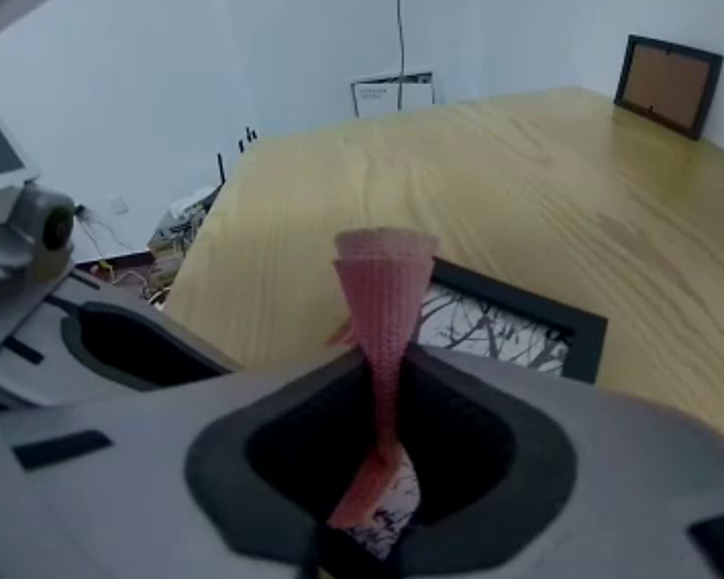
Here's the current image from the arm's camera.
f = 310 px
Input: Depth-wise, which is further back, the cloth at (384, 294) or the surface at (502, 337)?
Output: The surface at (502, 337).
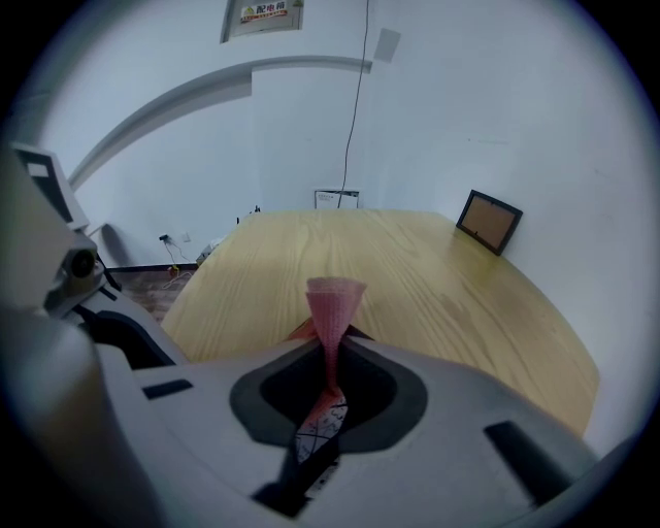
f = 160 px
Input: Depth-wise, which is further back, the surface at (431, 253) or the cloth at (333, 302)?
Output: The surface at (431, 253).
